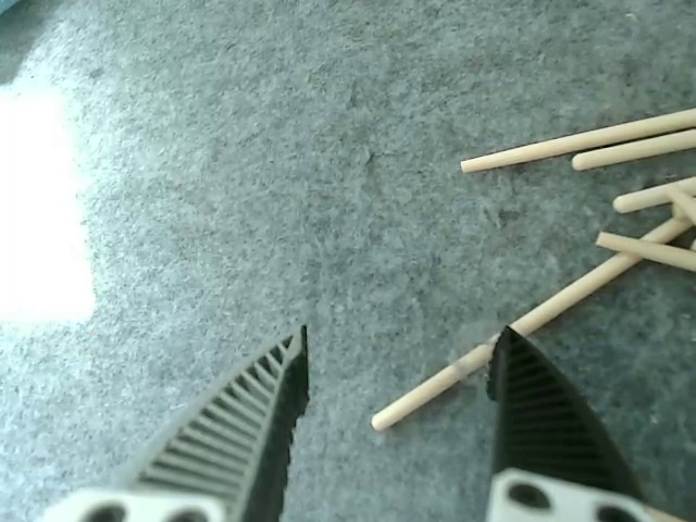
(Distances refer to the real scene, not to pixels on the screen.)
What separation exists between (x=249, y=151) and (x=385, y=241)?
8.2 cm

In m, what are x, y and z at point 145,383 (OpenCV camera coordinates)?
(-0.084, 0.050, 0.205)

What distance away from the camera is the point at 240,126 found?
0.233 meters

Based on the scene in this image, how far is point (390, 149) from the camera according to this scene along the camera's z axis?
20.2 centimetres

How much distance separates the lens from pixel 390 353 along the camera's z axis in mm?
175

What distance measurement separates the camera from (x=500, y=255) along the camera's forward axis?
173 millimetres

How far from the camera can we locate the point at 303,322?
7.49 inches

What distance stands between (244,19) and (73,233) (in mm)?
140

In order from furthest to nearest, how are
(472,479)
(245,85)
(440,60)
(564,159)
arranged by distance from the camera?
(245,85) → (440,60) → (564,159) → (472,479)

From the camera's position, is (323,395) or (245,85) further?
(245,85)

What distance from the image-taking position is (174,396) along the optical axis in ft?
0.652

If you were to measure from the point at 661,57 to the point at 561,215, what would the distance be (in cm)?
7.0

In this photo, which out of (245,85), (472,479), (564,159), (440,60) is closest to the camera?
(472,479)

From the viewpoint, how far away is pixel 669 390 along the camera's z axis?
0.144 metres

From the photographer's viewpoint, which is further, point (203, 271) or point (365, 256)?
point (203, 271)

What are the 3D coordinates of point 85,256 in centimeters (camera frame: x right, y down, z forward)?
(-12.7, -0.3, 23.9)

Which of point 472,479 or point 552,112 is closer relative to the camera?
point 472,479

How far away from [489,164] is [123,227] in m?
0.171

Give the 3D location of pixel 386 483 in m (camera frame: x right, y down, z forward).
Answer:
(0.013, 0.073, 0.162)

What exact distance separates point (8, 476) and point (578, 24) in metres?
0.304

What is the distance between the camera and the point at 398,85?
0.211 metres

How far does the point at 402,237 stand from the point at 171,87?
0.157 metres

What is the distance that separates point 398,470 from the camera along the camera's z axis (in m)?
0.162
